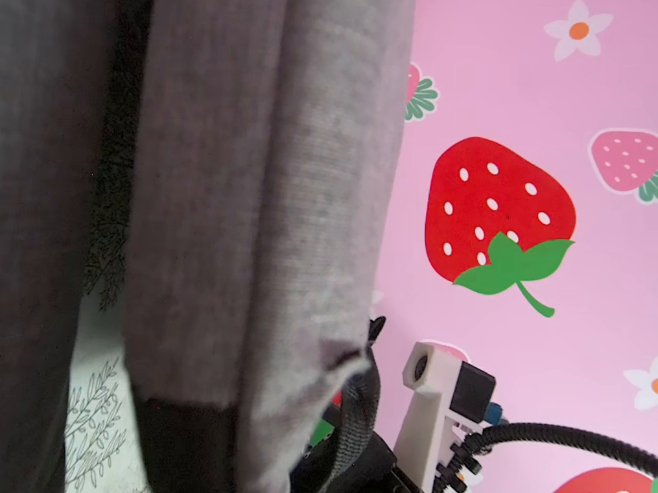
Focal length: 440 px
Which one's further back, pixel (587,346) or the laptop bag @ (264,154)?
Pixel (587,346), it's more distant.
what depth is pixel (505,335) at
Around 61.8 cm.
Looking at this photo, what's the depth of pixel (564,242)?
The camera is 59.1 cm from pixel (564,242).
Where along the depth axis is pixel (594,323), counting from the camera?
I'd estimate 59.4 cm.
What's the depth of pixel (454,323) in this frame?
It's 63.1 cm away.
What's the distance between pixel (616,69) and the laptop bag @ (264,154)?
Somewhere around 62.6 cm.
